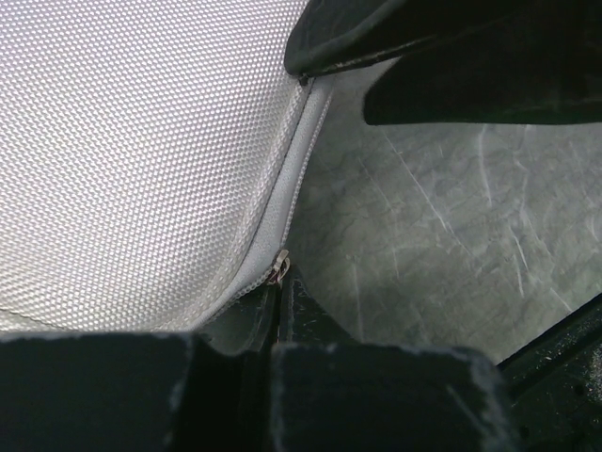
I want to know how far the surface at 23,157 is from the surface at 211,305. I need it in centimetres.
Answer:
6.6 cm.
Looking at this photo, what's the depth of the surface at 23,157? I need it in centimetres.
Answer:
9.9 cm.
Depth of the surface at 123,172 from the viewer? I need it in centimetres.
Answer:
10.1 cm.
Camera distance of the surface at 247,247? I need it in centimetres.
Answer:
11.1 cm.
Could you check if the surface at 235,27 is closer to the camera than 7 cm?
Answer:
No.
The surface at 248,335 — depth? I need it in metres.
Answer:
0.078 m.
